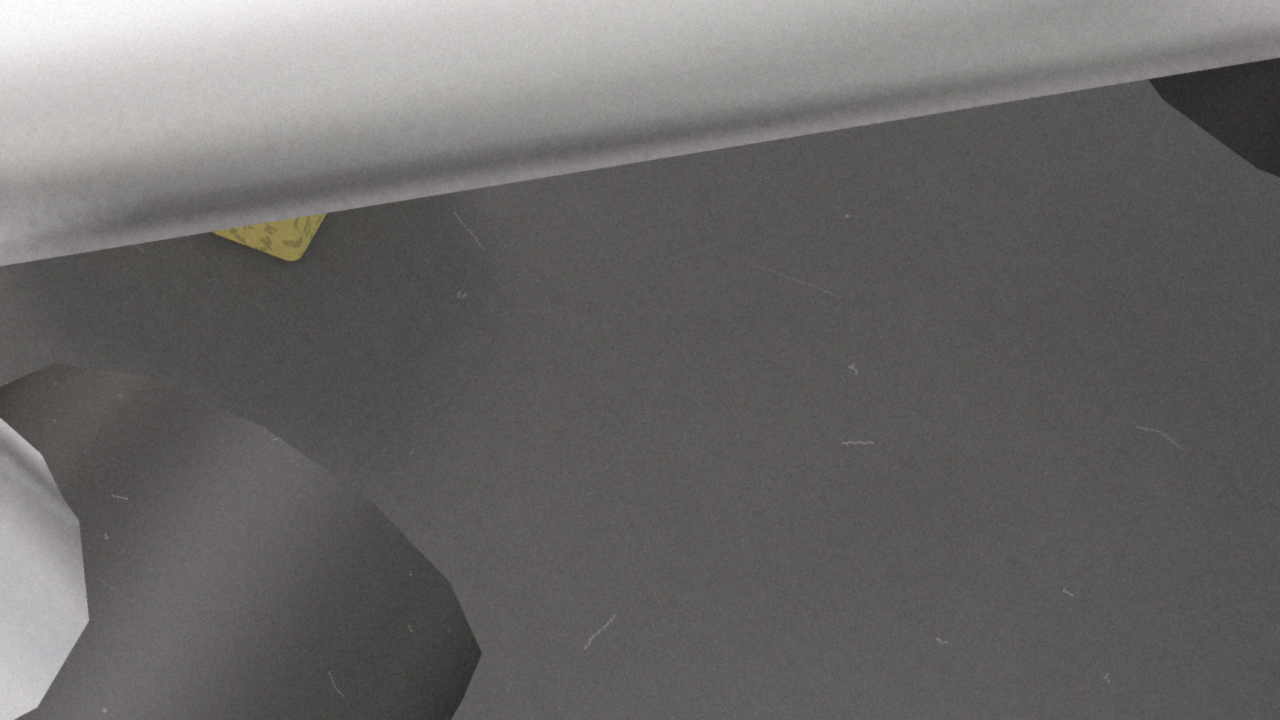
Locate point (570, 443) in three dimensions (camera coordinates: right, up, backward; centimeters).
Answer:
(-1.6, -1.9, -80.8)

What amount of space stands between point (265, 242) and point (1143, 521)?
0.686 ft

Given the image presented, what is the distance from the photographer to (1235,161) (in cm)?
84.9

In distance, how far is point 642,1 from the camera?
1.726 feet

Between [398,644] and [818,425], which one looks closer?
[398,644]

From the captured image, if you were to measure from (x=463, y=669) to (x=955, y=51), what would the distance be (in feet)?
0.415

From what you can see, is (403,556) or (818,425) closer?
(403,556)

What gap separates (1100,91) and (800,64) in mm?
330

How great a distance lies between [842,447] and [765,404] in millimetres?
20

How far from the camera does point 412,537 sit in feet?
2.610

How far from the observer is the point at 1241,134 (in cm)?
61.1

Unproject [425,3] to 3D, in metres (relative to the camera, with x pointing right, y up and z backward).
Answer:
(-0.031, 0.051, -0.516)

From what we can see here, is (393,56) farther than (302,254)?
No

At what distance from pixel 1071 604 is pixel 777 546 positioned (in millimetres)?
65

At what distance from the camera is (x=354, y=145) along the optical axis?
0.524 meters

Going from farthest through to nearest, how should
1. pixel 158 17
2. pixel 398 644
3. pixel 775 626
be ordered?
pixel 775 626 → pixel 398 644 → pixel 158 17

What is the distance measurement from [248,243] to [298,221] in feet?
0.058

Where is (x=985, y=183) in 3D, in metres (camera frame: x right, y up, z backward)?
(0.081, 0.041, -0.846)

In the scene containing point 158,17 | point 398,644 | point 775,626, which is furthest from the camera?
point 775,626

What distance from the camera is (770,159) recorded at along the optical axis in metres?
0.849

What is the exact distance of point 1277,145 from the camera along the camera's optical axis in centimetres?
60.9

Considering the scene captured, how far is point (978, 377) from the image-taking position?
81.7 cm

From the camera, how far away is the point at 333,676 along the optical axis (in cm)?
55.1
